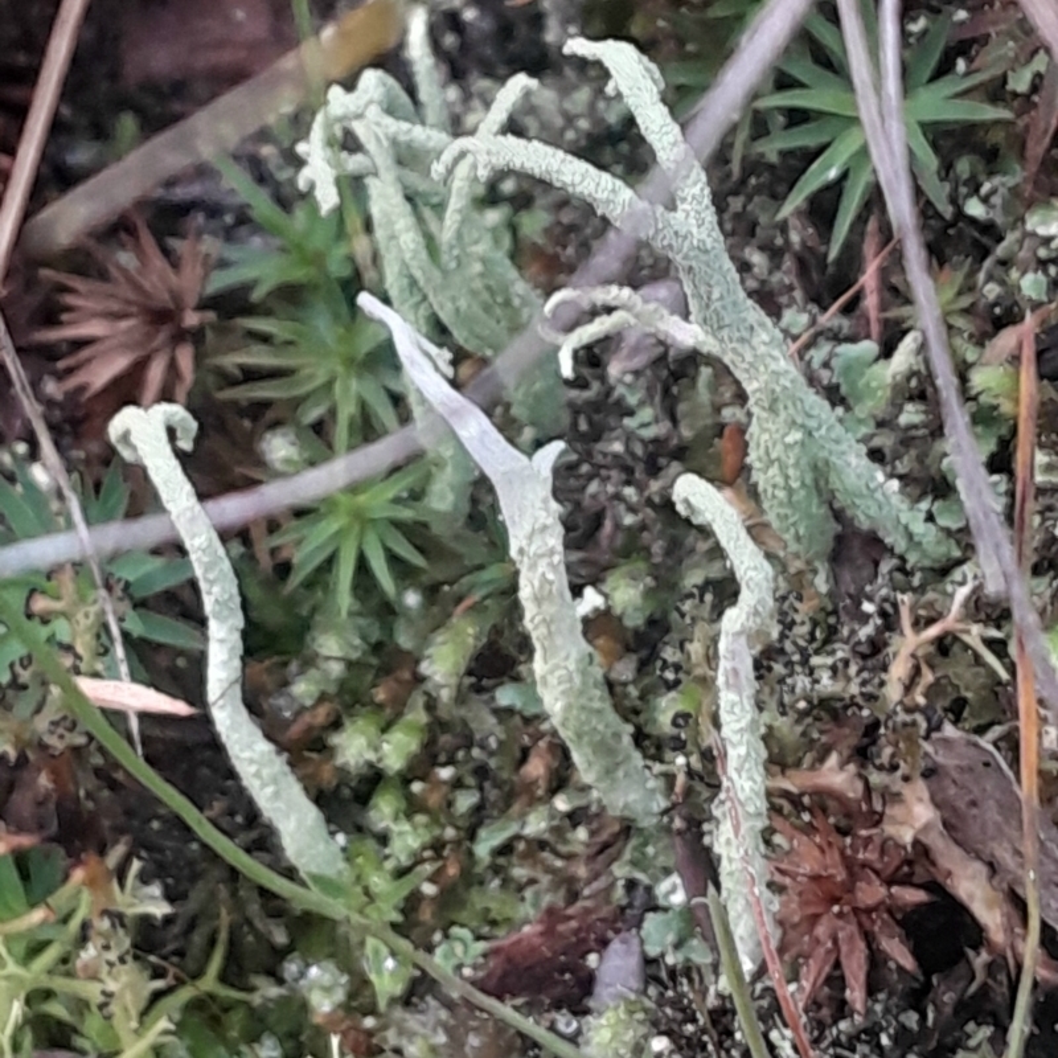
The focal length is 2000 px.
Looking through the camera, the thin brown stalk at column 841, row 300 is about 12.2cm away.
The picture puts the star-shaped moss rosette at column 841, row 902 at a depth of 11.6cm.
The segment joining the upright lichen stem at column 225, row 642 and the star-shaped moss rosette at column 841, row 902 has a length of 3.9cm.
The upright lichen stem at column 225, row 642 is at a depth of 11.8cm.
